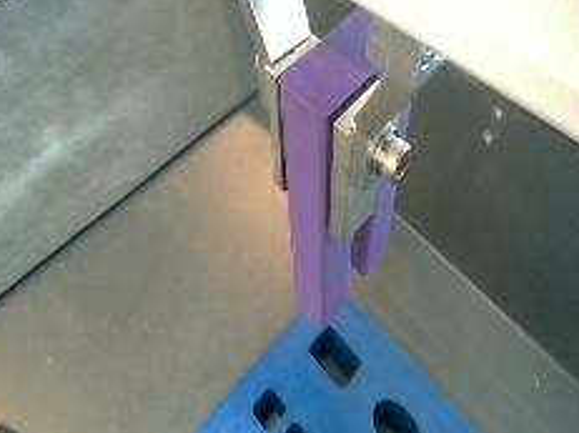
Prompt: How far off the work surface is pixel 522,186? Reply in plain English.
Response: Its height is 11.1 centimeters.

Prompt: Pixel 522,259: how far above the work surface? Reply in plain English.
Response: It's 5.9 centimeters up.

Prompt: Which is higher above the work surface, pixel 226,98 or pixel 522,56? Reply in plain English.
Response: Pixel 522,56 is higher.

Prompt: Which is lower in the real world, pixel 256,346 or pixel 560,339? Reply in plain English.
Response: It's pixel 256,346.

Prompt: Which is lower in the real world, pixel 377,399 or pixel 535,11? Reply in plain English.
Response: Pixel 377,399 is lower.

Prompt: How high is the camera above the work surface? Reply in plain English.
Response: It's 38.1 centimeters up.

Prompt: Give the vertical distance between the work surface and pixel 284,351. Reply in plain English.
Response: Its height is 5.0 centimeters.

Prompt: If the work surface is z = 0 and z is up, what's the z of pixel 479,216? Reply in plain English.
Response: Its height is 6.4 centimeters.

